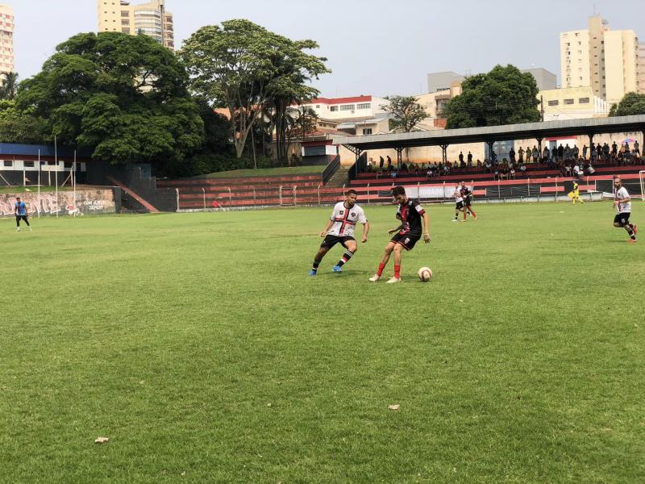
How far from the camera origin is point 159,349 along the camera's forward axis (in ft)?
25.3

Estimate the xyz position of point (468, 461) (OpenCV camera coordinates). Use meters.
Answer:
(0.96, 1.45, 4.50)

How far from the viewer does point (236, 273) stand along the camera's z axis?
14.2m

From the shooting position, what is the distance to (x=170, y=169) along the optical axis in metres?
67.9

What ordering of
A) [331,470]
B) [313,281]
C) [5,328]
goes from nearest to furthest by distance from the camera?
[331,470] < [5,328] < [313,281]

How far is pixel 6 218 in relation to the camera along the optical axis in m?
51.5

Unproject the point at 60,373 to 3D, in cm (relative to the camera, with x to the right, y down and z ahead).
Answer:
(-263, 131, 684)

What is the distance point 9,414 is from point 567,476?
4353mm

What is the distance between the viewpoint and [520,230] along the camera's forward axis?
2436cm

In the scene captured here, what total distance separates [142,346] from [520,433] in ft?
15.1

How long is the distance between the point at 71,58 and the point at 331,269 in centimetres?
5301

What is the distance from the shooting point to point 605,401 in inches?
217

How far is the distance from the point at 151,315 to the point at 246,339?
2365 millimetres

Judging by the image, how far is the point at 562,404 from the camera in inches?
216

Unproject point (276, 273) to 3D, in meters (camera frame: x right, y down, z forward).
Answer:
(-0.94, 0.65, 14.01)

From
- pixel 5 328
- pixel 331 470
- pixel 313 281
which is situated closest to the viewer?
pixel 331 470

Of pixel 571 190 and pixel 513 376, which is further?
pixel 571 190

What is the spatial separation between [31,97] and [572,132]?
47.8m

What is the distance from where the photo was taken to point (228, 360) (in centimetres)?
718

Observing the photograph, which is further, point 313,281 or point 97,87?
point 97,87

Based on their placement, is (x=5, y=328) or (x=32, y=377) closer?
(x=32, y=377)

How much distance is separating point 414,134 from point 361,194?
297 inches

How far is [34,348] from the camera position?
7.84 m
